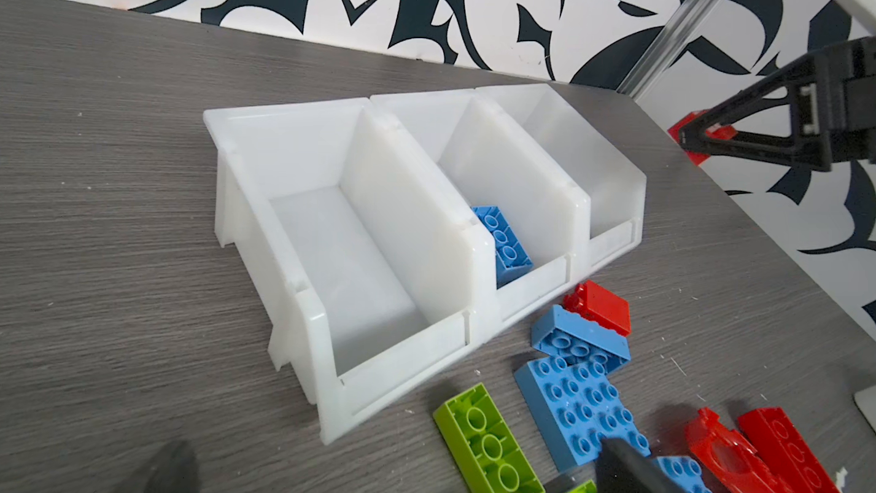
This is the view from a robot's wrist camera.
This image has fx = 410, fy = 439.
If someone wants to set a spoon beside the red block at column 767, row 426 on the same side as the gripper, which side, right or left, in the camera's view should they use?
left
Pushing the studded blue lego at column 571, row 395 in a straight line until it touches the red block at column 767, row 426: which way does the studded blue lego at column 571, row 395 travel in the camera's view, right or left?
right
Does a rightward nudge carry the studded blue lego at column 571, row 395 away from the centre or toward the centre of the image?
away from the centre
